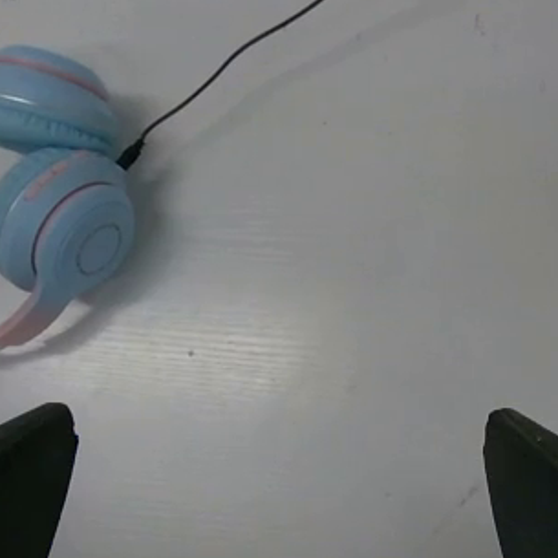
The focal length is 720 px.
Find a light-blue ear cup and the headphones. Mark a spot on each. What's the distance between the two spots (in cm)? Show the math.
Light-blue ear cup: pixel (28, 99), depth ≈ 38.5 cm
Headphones: pixel (57, 216), depth ≈ 37.7 cm
Gap across the image ≈ 6.7 cm
Depth gap = 38.5 − 37.7 = 0.8 cm
Distance = √(gap across the image² + depth gap²) = √(6.7² + 0.8²) = 6.7 cm
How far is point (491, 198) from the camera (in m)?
0.41
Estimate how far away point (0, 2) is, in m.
0.48
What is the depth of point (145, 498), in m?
0.43
